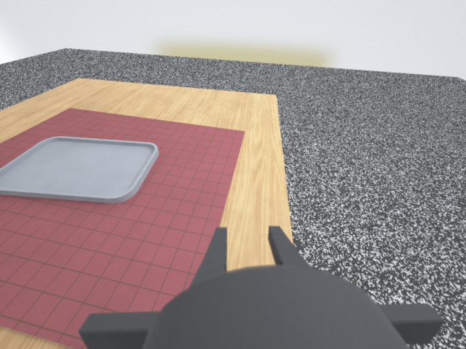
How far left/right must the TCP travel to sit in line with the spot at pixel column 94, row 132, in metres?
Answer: Left 0.289 metres
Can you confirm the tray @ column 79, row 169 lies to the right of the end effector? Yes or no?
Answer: No
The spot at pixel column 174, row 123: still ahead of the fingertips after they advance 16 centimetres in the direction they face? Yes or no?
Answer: Yes
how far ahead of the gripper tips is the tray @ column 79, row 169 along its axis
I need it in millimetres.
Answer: Approximately 177 millimetres
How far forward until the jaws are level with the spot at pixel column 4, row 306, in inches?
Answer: Approximately 0.7 inches
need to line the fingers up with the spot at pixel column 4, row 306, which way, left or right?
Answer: Left
